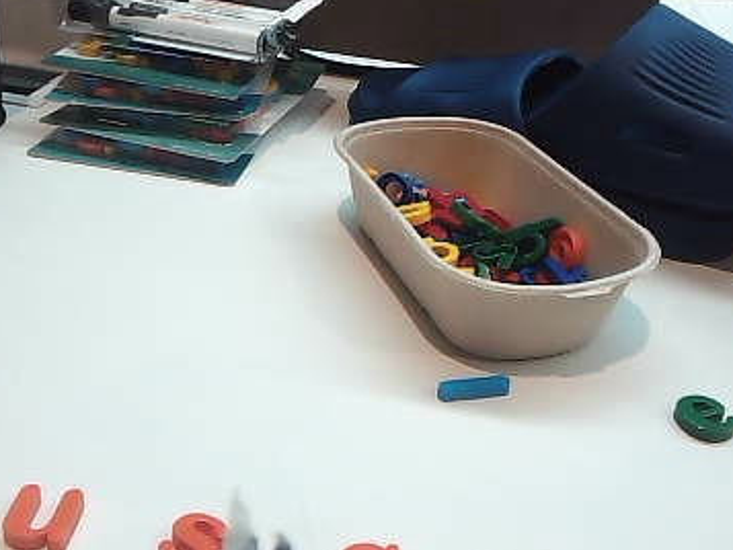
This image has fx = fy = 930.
Input: which one closer to camera, the matt beige pulp-like tray seen at (489,237) or the spot at pixel (465,444)?
Output: the spot at pixel (465,444)
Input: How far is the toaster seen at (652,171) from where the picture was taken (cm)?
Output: I can't see the toaster here.
